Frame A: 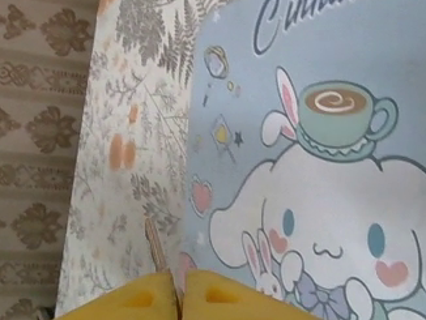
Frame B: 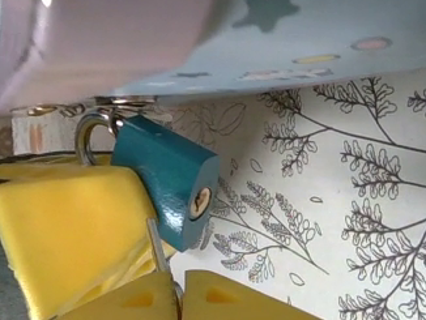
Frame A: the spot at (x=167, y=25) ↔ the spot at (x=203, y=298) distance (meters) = 0.384
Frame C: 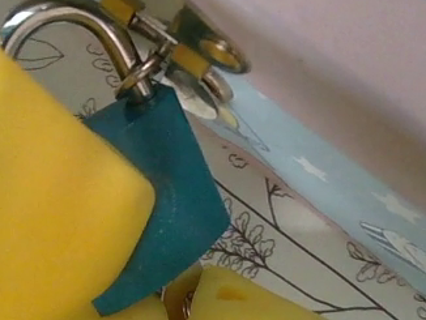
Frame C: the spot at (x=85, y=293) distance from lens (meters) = 0.061
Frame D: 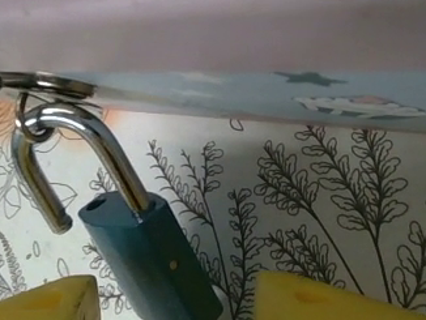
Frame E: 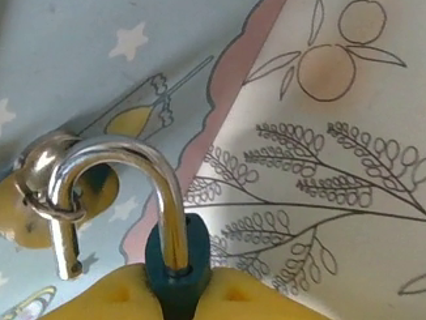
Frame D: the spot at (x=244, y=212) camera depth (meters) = 0.110
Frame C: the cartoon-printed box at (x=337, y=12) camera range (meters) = 0.039
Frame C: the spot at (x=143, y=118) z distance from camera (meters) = 0.068
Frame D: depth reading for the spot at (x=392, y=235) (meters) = 0.093
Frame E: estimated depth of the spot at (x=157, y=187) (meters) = 0.086
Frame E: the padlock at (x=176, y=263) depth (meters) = 0.087
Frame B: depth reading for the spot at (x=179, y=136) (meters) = 0.117
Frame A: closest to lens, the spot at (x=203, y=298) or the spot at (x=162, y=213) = spot at (x=203, y=298)
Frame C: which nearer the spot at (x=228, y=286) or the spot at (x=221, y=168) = spot at (x=228, y=286)
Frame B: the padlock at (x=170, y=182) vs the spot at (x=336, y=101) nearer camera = padlock at (x=170, y=182)
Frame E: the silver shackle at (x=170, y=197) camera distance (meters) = 0.086
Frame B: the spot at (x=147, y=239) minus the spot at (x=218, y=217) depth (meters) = -0.076
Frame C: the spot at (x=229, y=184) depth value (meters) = 0.114
